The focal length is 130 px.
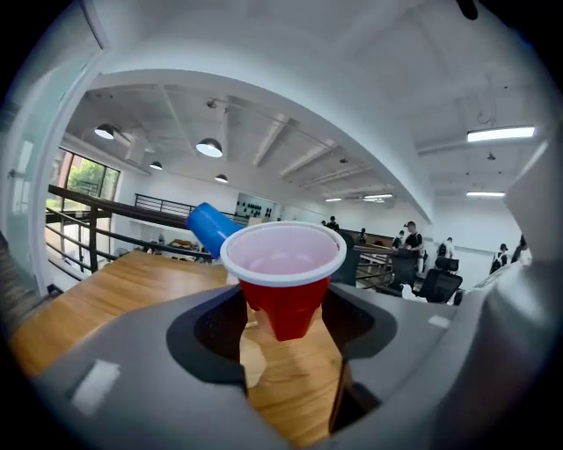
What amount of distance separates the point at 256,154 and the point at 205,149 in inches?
118.75

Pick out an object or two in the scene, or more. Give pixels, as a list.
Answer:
- red cup (284, 289)

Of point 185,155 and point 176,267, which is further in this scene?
point 185,155

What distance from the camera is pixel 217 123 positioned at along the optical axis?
297.7 centimetres

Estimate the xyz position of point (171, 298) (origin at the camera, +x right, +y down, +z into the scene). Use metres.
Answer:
(-0.382, 0.263, 0.333)

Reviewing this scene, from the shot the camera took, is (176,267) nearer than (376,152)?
Yes

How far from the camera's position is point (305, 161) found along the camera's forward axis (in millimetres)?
4288

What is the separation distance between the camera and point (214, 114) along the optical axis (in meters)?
2.616

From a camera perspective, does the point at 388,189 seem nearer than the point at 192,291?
No

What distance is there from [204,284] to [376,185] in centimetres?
576.0

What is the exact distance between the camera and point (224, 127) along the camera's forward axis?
2.887 meters

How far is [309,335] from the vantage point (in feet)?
1.131

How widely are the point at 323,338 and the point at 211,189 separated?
20.024 feet

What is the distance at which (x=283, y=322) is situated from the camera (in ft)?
0.291

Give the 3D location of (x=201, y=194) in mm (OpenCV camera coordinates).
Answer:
(-3466, -1137, 5063)

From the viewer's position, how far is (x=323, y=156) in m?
3.905

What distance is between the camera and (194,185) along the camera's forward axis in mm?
4872

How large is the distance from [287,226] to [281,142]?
448.4cm
